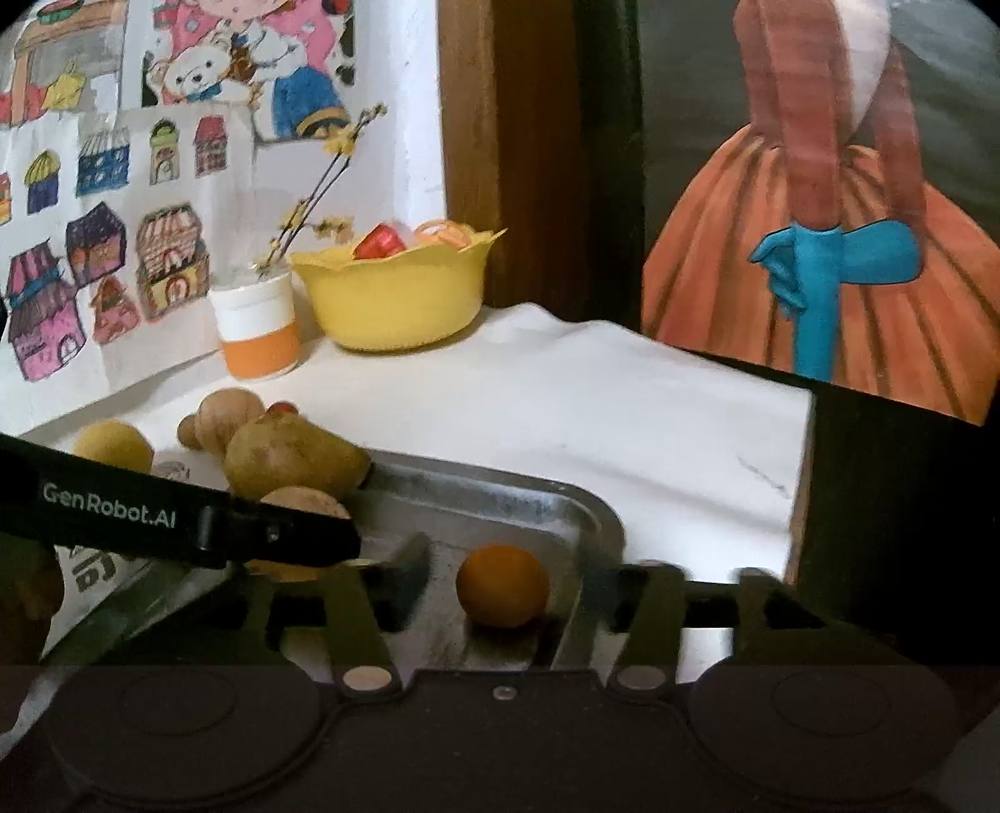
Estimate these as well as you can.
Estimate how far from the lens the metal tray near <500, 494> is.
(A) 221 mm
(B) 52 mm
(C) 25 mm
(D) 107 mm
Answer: A
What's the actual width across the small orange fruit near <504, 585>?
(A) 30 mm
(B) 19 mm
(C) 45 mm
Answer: A
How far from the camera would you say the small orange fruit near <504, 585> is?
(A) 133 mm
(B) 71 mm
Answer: A
